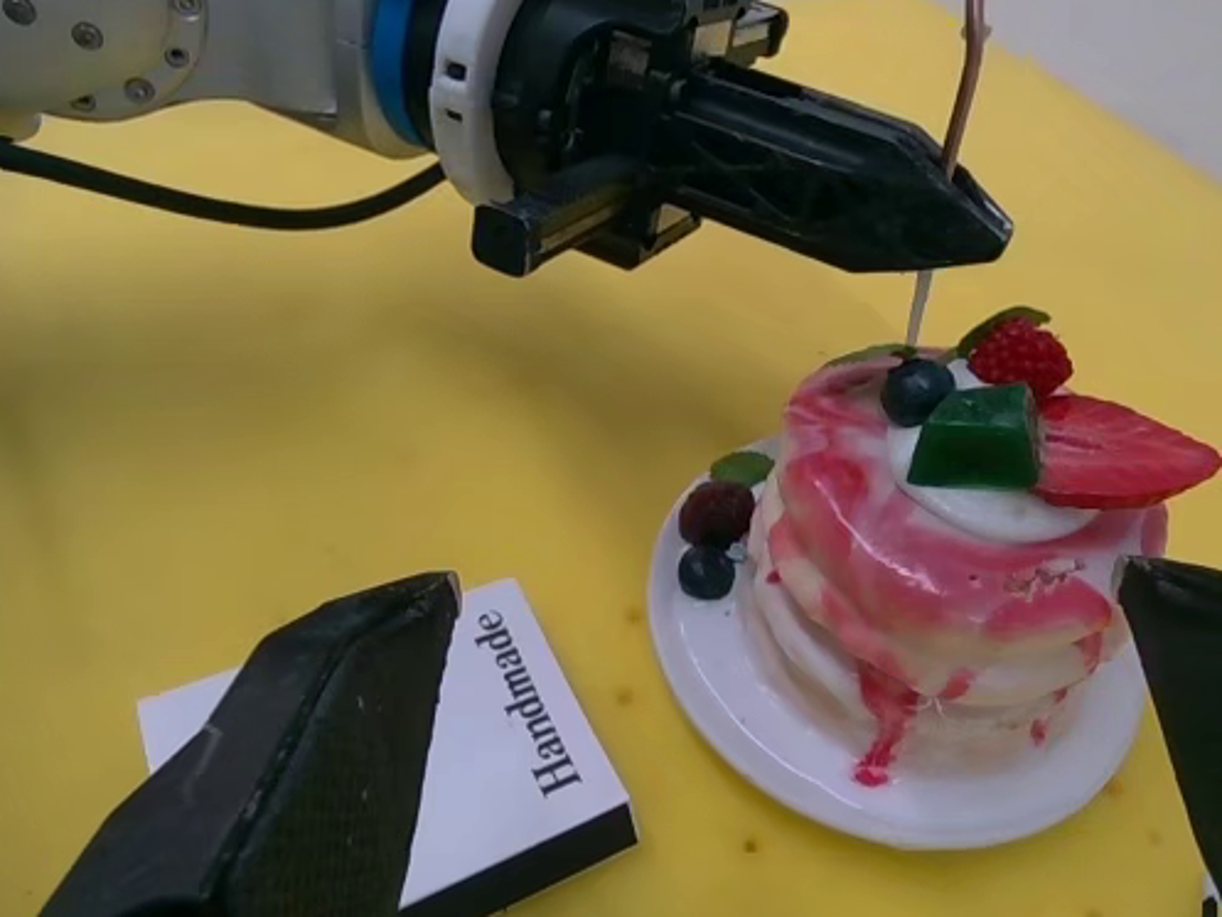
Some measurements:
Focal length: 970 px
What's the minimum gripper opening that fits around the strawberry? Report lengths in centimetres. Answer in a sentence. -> The breadth of the strawberry is about 3.2 cm.
